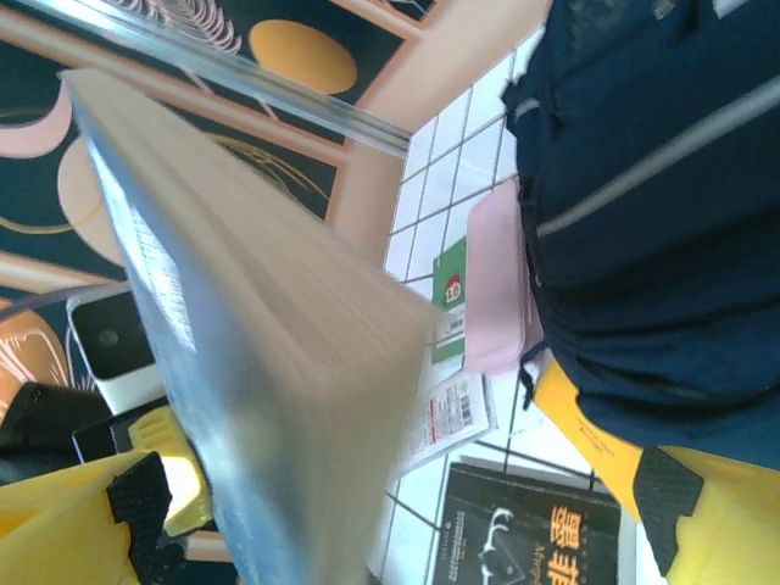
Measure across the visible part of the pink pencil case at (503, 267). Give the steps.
True size ≈ 20.4 cm
Edges: (503, 182), (503, 373)
Size in pixels = 373 - 182 = 191 px
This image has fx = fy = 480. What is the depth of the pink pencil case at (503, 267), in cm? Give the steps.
Distance = focal length × true size / size in pixels = 480 × 20.4 / 191 = 51.3 cm
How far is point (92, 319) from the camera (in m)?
0.228
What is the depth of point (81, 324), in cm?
22.6
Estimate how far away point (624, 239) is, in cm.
28.1
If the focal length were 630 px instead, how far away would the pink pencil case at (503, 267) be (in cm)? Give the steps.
Distance = focal length × true size / size in pixels = 630 × 20.4 / 191 = 67.3 cm
